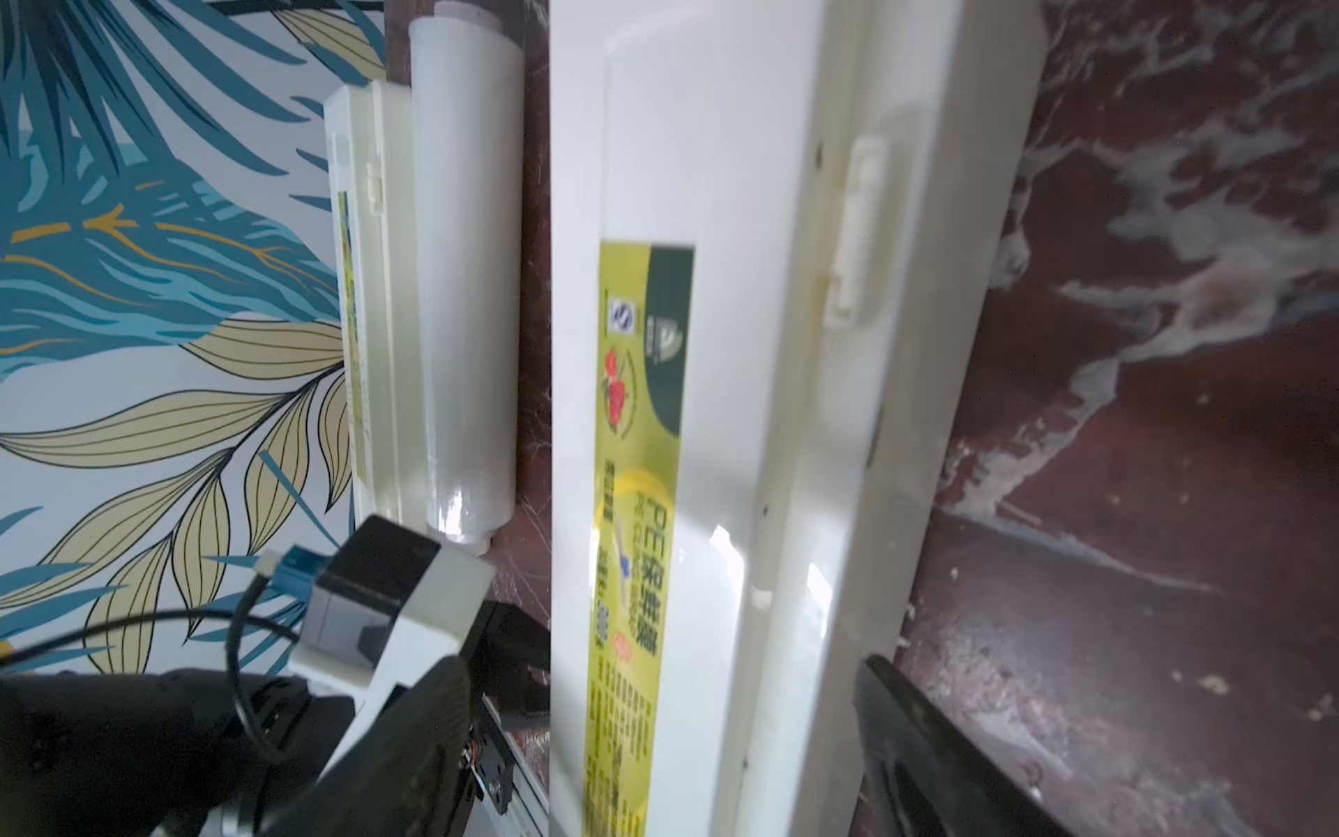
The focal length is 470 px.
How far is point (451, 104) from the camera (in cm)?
27.3
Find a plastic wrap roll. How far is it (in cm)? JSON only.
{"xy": [467, 65], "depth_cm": 27.0}
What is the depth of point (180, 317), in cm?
50.7
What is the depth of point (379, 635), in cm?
14.4
